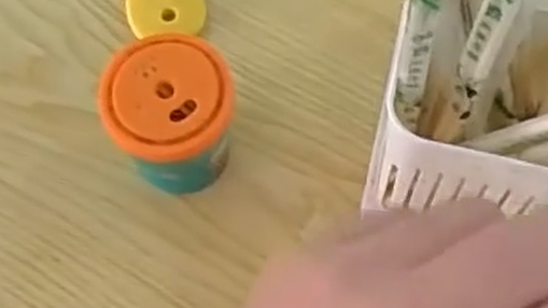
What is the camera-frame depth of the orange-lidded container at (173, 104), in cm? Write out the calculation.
Opposite edges: (170, 33), (170, 194)
Real size across the view ≈ 7.7 cm
Size in pixels = 194 − 33 = 161 px
Focal length ≈ 850 px
Depth = focal length × real size / size in pixels = 850 × 7.7 / 161 = 40.7 cm
